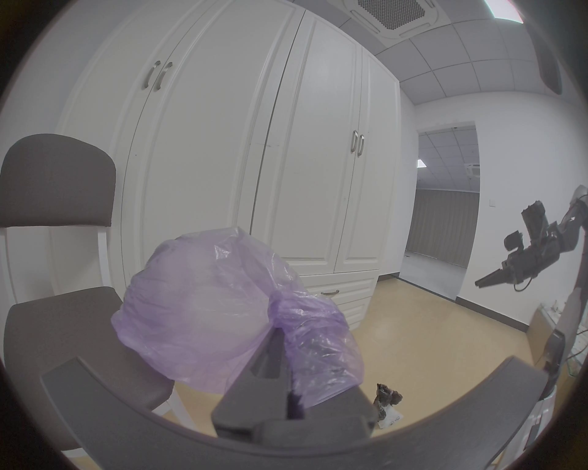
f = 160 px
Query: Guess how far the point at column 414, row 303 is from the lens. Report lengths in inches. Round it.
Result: Approx. 54 in
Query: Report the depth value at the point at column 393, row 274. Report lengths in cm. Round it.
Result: Approx. 216 cm
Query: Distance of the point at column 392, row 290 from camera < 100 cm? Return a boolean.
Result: False
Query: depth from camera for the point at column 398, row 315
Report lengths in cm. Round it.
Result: Approx. 113 cm
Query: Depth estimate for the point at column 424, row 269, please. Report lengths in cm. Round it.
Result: Approx. 305 cm
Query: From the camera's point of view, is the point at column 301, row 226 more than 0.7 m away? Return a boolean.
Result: False
